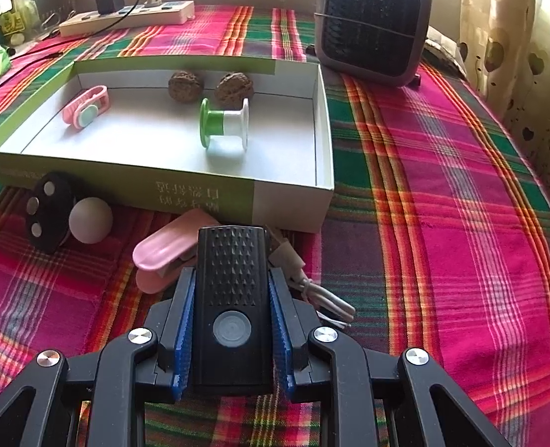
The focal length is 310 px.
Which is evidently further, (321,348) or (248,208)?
(248,208)

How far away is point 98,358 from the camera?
69 millimetres

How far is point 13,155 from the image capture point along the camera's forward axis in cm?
13.4

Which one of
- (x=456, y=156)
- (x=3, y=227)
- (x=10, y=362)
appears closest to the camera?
(x=10, y=362)

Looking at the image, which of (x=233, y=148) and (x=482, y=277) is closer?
(x=482, y=277)

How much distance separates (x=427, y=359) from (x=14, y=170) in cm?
23.5

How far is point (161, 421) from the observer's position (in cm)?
10.1

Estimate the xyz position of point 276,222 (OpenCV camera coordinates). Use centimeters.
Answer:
(0.1, -0.1, 15.9)

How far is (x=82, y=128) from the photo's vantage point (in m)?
0.206

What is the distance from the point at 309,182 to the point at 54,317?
164 mm

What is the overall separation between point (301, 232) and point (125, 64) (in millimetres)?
218

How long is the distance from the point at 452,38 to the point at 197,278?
704 millimetres

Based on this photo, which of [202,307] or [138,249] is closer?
[202,307]

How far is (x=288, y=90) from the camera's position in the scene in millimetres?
244

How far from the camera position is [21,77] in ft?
0.898

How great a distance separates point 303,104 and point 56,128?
0.215 metres

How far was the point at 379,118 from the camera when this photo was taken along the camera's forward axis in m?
0.247

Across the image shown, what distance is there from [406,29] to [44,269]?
34.3cm

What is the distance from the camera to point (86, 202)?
13.6 centimetres

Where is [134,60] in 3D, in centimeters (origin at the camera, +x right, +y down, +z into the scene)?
(-12.2, -14.6, 22.4)

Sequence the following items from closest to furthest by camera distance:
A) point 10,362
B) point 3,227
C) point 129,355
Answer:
point 129,355 → point 10,362 → point 3,227

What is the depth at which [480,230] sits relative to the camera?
0.181 m

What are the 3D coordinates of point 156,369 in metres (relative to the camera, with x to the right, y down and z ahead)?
(-0.029, 0.039, 0.069)
